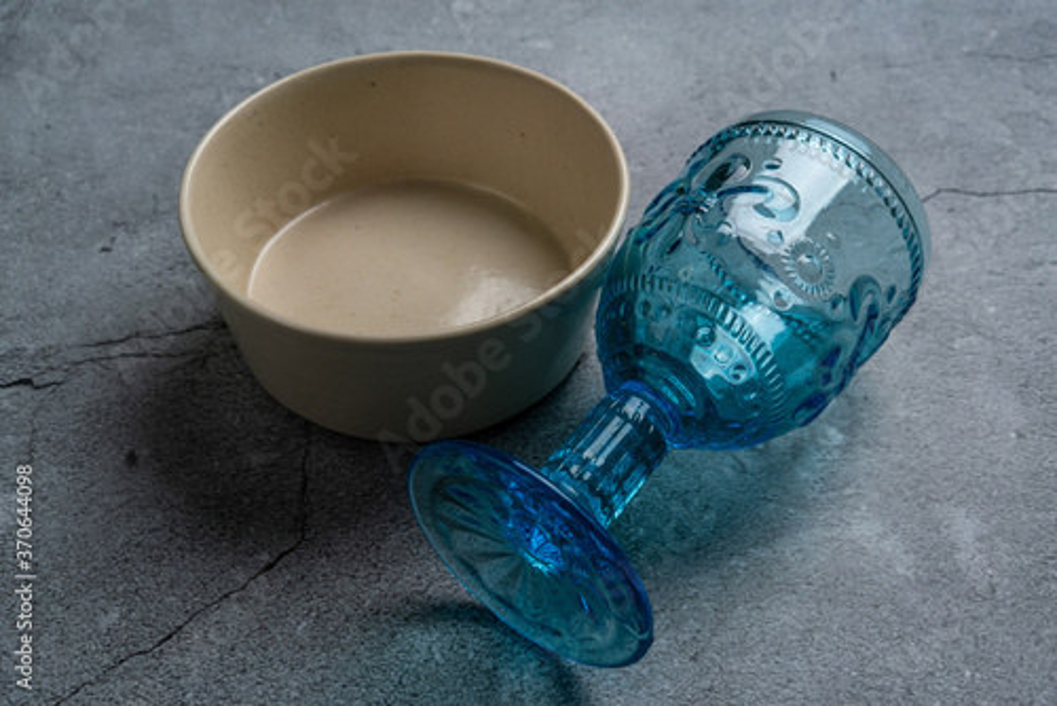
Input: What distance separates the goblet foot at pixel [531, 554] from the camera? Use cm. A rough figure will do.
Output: 39 centimetres.
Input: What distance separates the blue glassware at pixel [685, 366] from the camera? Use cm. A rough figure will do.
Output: 41 centimetres.
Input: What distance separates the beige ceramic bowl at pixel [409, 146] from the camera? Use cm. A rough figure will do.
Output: 52 centimetres.
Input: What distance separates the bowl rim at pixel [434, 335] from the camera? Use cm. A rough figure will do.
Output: 40 centimetres.
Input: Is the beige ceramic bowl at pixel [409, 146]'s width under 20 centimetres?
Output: Yes.
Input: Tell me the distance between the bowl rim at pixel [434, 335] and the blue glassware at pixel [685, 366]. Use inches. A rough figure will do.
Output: 3 inches.
